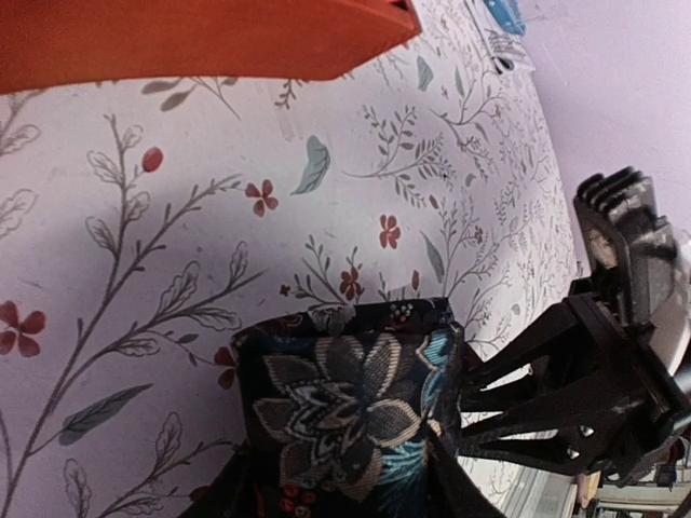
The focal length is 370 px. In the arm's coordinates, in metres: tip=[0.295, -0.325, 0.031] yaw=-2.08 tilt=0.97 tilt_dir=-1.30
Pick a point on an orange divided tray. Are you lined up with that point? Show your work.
Orange divided tray: at (56, 42)
Going straight down, the gripper lands at: (281, 420)
Gap right in the image ≈ -0.083 m
Gap up in the image ≈ 0.090 m
Image right, in the arm's axes = (cos(yaw), sin(yaw)) = (cos(-2.08), sin(-2.08)) = (-0.487, -0.873)
Image up, in the arm's axes = (-sin(yaw), cos(yaw)) = (0.873, -0.487)
Move = gap right × image right + gap up × image up = -0.083 × (-0.487, -0.873) + 0.090 × (0.873, -0.487) = (0.119, 0.029) m
New position = tip + move = (0.295, -0.325) + (0.119, 0.029) = (0.414, -0.296) m
Distance to move = √(0.119² + 0.029²) = 0.122 m
Lined up (within 0.02 m)? 0.122 ≥ 0.02, so no
